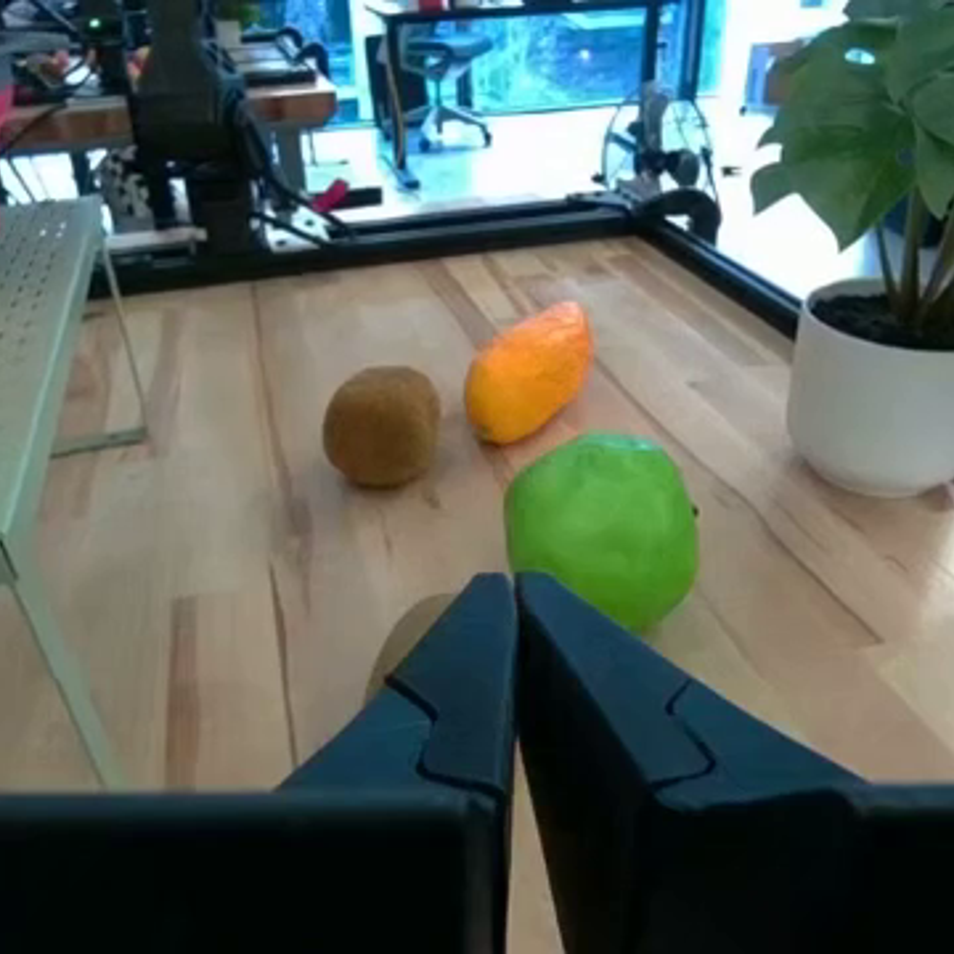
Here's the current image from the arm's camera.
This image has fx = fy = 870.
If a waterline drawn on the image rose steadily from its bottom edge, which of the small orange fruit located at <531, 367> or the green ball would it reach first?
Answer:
the green ball
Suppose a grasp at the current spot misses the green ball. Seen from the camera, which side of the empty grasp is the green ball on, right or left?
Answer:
right
